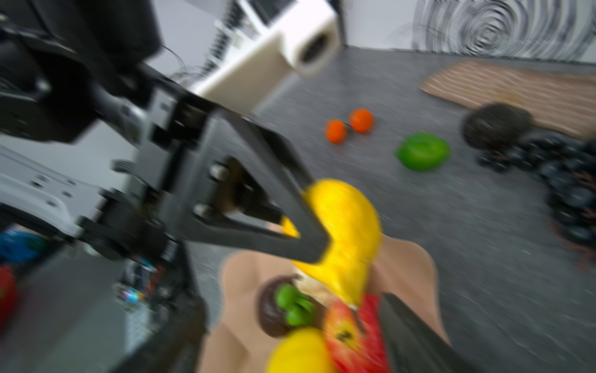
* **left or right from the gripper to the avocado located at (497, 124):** right
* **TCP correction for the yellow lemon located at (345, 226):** 2.8 cm to the right, 2.5 cm up
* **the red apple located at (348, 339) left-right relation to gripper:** right
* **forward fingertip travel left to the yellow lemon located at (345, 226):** 2.0 cm
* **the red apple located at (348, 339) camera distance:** 17.7 cm
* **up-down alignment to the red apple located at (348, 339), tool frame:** 10.2 cm down
